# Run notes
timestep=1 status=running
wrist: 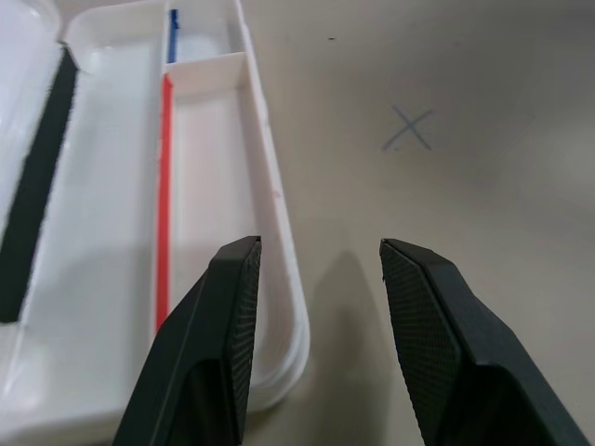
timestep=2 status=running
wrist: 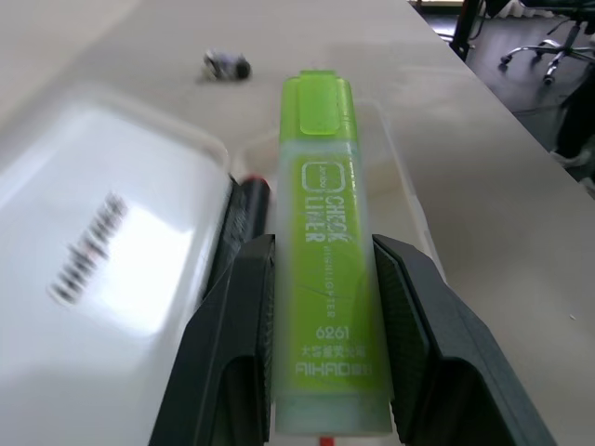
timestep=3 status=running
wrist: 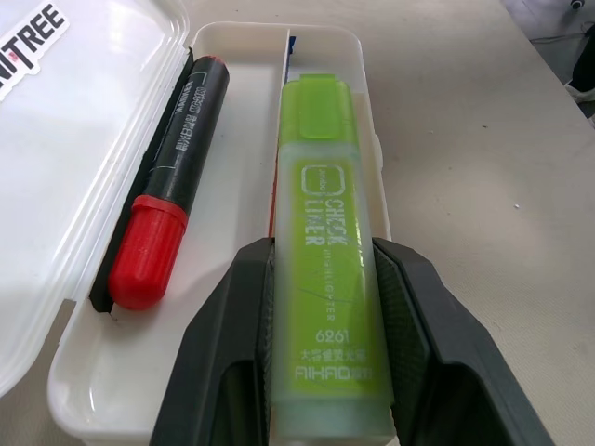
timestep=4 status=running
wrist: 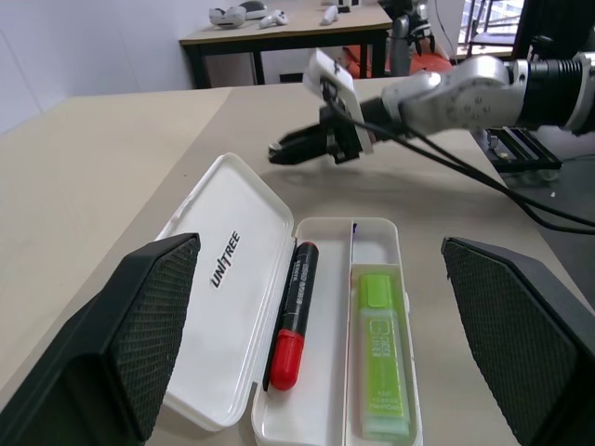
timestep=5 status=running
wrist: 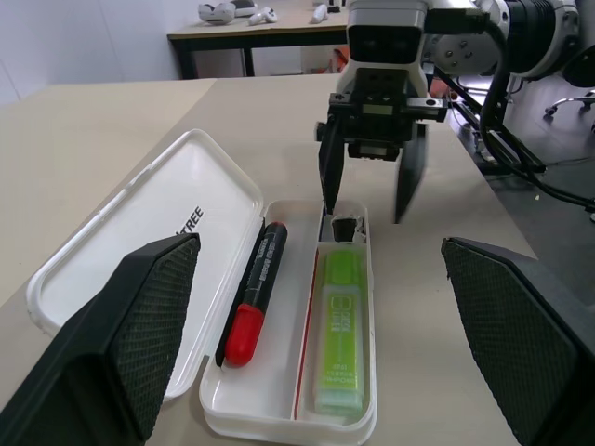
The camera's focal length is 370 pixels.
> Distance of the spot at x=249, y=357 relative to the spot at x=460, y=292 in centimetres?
14 cm
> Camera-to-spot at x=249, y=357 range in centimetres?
20 cm
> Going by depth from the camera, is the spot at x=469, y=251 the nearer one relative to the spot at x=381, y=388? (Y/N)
Y
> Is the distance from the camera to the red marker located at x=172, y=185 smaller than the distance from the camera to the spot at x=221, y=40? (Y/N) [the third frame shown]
Y
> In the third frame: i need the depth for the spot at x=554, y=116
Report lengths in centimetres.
17 cm
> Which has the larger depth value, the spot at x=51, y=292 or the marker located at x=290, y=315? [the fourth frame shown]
the spot at x=51, y=292
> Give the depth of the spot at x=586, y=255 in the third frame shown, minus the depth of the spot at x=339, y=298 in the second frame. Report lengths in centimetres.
4 cm
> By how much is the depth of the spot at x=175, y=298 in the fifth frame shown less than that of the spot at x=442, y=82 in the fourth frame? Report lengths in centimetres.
25 cm
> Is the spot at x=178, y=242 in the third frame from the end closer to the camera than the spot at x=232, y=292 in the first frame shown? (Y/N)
N
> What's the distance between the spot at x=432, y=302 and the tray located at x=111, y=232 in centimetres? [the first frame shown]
11 cm
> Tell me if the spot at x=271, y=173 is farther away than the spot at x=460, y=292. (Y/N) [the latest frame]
Y
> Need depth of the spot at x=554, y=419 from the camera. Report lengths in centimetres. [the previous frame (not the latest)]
6 cm
